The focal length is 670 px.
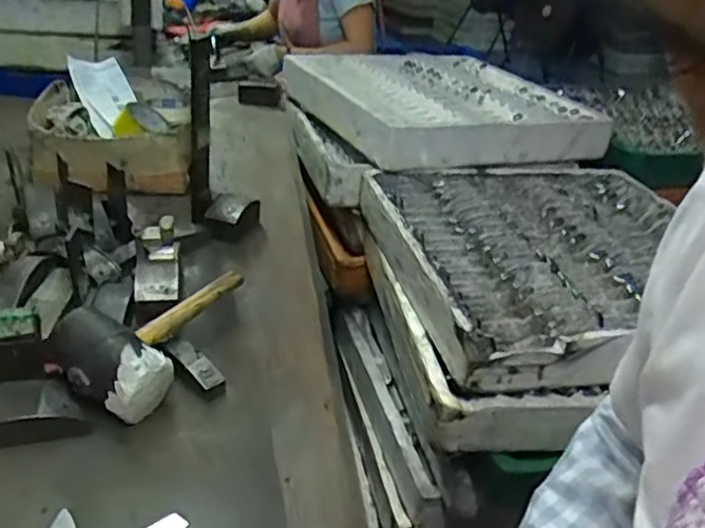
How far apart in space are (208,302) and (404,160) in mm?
640

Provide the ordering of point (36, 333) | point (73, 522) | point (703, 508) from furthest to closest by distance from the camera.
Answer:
1. point (36, 333)
2. point (73, 522)
3. point (703, 508)

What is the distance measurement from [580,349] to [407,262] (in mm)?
295

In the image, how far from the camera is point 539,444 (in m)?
0.914

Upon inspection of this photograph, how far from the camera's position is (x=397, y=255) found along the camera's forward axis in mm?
1102

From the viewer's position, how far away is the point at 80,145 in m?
0.984

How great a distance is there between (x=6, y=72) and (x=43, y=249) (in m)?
0.866

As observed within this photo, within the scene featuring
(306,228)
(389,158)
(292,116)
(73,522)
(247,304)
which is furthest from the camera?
(292,116)

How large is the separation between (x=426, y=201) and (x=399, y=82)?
19.12 inches

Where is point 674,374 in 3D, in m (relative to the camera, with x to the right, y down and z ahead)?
(0.130, 0.045, 0.281)

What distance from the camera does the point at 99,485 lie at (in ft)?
1.910

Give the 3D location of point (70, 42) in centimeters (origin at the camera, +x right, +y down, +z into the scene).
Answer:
(-69.3, -54.5, 162.2)

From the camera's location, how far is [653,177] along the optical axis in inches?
61.69

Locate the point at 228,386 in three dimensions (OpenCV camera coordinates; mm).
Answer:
(-131, 129, 704)

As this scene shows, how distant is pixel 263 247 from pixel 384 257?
0.260 m

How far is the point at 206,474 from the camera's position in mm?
613

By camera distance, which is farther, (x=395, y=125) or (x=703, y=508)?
(x=395, y=125)

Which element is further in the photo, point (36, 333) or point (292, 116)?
point (292, 116)

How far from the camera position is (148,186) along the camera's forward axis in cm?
111.1

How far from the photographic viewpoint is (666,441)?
28.3cm

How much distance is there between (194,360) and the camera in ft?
2.328

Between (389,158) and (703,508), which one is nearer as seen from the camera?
(703,508)

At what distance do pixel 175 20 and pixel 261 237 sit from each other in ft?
4.045
